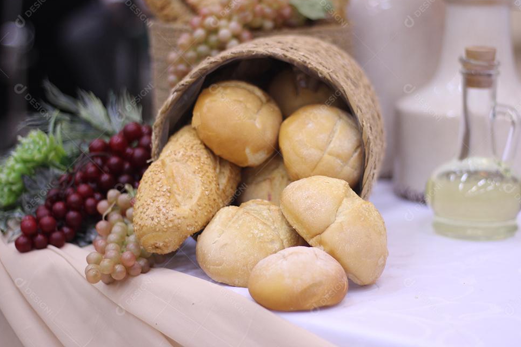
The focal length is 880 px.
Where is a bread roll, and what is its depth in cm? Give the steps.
Position in the image: (181, 192)
Endpoints: (145, 247), (209, 150)
Size in pixels = √((209 − 145)² + (247 − 150)²) = 116 px
Real size ≈ 11.3 cm
Distance = focal length × real size ÷ size in pixels = 880 × 11.3 ÷ 116 = 85.7 cm
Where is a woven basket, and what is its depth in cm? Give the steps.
Position in the image: (301, 59)
Endpoints: (182, 80), (376, 98)
Size in pixels = √((376 − 182)² + (98 − 80)²) = 195 px
Real size ≈ 20.4 cm
Distance = focal length × real size ÷ size in pixels = 880 × 20.4 ÷ 195 = 92.1 cm
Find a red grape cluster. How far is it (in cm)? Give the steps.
Position in the image: (87, 187)
Endpoints: (20, 251), (151, 128)
Size in pixels = √((151 − 20)² + (251 − 128)²) = 180 px
Real size ≈ 19.7 cm
Distance = focal length × real size ÷ size in pixels = 880 × 19.7 ÷ 180 = 96.3 cm
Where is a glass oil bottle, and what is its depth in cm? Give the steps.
Position in the image: (476, 164)
Endpoints: (473, 239), (485, 48)
Size in pixels = √((485 − 473)² + (239 − 48)²) = 191 px
Real size ≈ 21.2 cm
Distance = focal length × real size ÷ size in pixels = 880 × 21.2 ÷ 191 = 97.7 cm
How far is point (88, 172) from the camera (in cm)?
97.1
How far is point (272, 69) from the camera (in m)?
1.02
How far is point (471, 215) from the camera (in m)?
0.97
